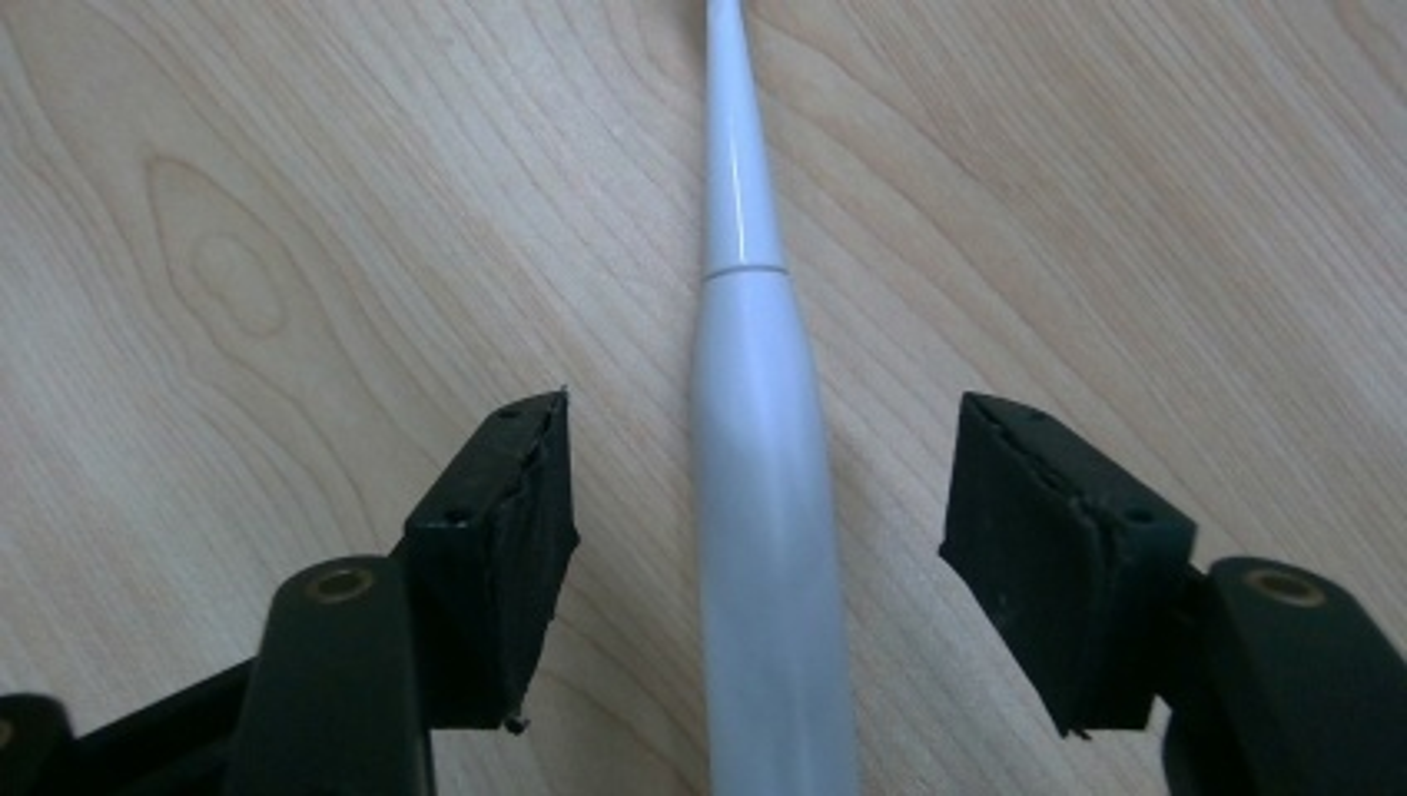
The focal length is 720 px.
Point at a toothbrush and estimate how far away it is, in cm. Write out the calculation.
Position in the image: (768, 572)
Edges: (693, 402), (819, 395)
Size in the image = √((819 - 693)² + (402 - 395)²) = 126 px
Real size ≈ 2.2 cm
Depth = focal length · real size / size in the image = 720 · 2.2 / 126 = 12.6 cm
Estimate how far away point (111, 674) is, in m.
0.134
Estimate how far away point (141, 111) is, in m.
0.146
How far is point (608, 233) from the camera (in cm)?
14.6
